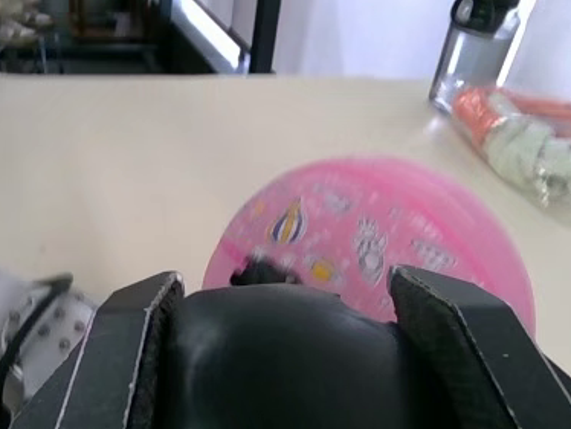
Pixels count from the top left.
What's the distance between the point at (158,371) and the point at (240,306) (mm)?
15 mm
What's the distance between the point at (32,365) and the point at (193,391) (mm)?
229 mm
What's the distance between the point at (565,162) and the point at (490,6) (mm)?
250 mm
Need the farther of the point at (158,371) and the point at (490,6) from the camera.
The point at (490,6)
Given 300 mm, is the point at (559,194) nearer the camera than that? Yes or no?
No
Give me the range from the camera to the point at (565,162). I need it in mm.
652 mm
